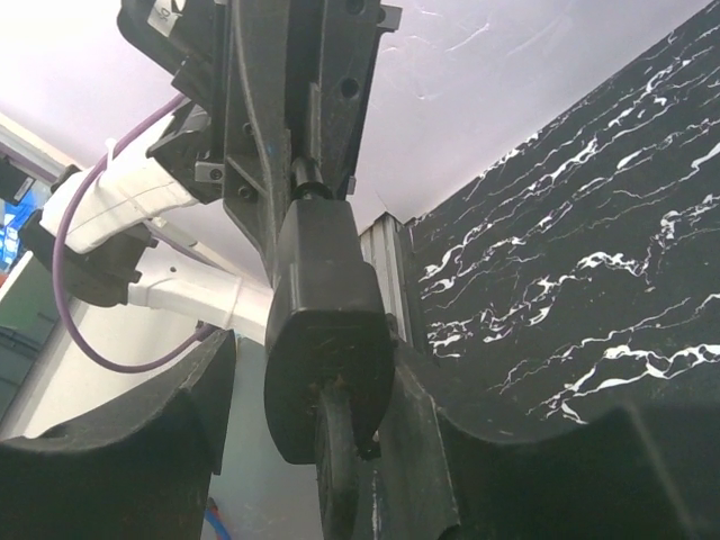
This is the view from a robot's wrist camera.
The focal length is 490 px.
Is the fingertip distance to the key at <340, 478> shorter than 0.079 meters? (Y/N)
Y.

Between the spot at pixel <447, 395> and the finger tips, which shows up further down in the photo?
The spot at pixel <447, 395>.

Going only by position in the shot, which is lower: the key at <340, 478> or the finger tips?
The key at <340, 478>.

